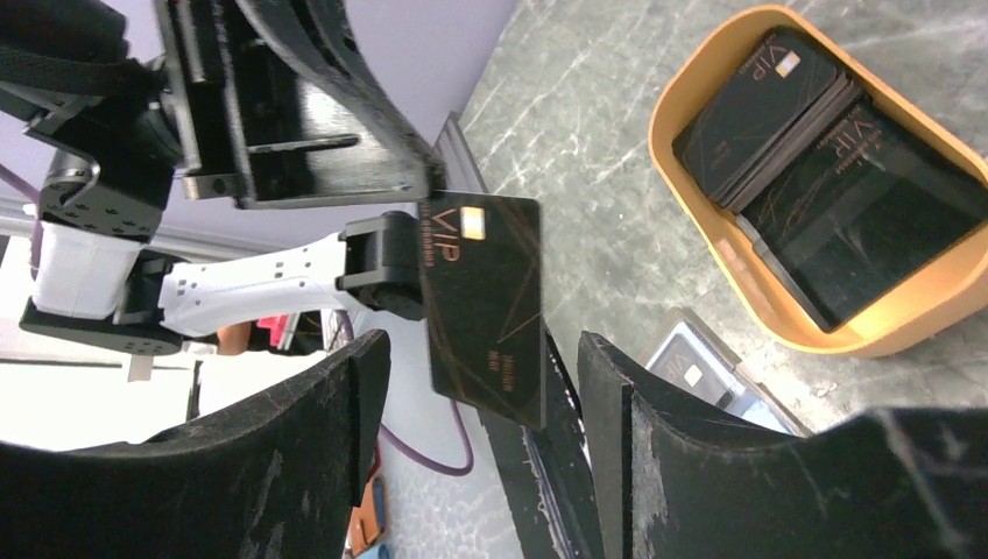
Going 0.09 meters along the direction the fingers point: short of the card at [478, 227] still?
no
How far should the hand move laterally to line up with the card at [478, 227]? Answer in a sentence.
The lateral move that lines the hand up with the card at [478, 227] is 0.003 meters to the left.
